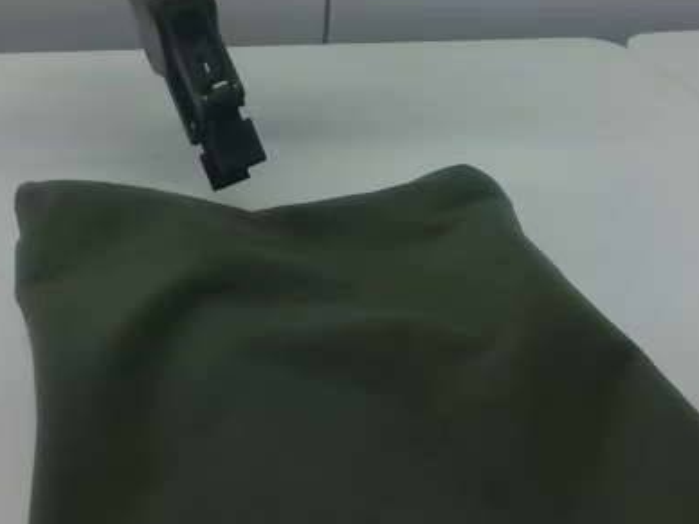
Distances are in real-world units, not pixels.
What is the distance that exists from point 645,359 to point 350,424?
12.1 cm

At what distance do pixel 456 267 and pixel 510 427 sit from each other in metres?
0.12

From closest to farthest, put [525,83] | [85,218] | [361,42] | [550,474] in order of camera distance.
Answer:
[550,474], [85,218], [525,83], [361,42]

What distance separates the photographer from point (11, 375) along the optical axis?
41.2 cm

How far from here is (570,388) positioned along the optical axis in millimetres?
400

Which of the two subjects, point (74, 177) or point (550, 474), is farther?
point (74, 177)

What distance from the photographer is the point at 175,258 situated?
46.7cm

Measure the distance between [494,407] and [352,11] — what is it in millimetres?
496

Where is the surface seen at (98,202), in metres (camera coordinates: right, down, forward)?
(-0.119, -0.028, 0.512)

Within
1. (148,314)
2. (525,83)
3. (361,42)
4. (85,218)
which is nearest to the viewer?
(148,314)

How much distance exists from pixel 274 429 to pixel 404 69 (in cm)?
41.5

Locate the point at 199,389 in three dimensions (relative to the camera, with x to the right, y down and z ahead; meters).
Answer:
(-0.054, 0.046, 0.390)

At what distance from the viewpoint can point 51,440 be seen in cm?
36.3

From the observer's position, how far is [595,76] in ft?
2.43

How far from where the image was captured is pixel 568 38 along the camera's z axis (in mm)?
814

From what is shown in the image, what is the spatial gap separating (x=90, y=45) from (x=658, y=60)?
1.330ft

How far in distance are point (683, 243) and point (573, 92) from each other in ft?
0.69

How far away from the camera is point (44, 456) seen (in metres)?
0.36

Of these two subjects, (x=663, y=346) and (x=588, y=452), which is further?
(x=663, y=346)

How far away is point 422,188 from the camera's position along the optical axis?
21.56 inches

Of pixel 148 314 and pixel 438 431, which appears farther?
pixel 148 314

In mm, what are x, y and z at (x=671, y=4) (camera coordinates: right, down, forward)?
(252, -203, 866)

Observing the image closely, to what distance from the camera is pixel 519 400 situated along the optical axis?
392mm
